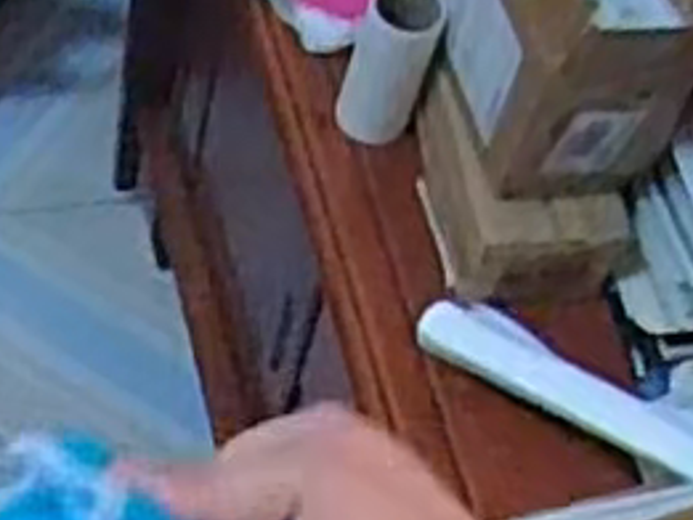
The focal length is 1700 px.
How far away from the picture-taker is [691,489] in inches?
33.92

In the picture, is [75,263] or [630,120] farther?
[75,263]

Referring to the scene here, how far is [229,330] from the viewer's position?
142.7cm

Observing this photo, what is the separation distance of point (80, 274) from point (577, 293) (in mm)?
818

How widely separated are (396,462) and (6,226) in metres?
1.387

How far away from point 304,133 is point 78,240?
2.254ft

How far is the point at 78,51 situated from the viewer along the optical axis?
1.827 m

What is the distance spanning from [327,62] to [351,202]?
103 millimetres

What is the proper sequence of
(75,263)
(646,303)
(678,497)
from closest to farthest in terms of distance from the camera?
(678,497), (646,303), (75,263)

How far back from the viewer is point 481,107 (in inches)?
37.51

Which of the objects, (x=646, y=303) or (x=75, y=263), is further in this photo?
(x=75, y=263)

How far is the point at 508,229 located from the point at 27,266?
825mm

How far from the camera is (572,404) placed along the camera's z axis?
92.1 centimetres

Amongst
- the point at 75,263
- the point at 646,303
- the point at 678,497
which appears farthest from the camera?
the point at 75,263

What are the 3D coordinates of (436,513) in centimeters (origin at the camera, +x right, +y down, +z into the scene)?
(1.7, 4.9, 33.4)

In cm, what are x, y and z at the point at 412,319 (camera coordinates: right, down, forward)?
(3.7, 3.4, 98.0)

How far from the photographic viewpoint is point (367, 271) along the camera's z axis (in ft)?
3.261

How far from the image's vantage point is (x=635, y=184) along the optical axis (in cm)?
97.6

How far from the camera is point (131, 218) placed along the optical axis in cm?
170.2

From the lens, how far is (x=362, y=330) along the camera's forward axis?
0.979 meters

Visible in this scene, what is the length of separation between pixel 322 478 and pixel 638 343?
683 millimetres

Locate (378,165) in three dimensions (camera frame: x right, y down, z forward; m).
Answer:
(0.019, -0.056, 1.024)

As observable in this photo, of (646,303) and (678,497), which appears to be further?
(646,303)
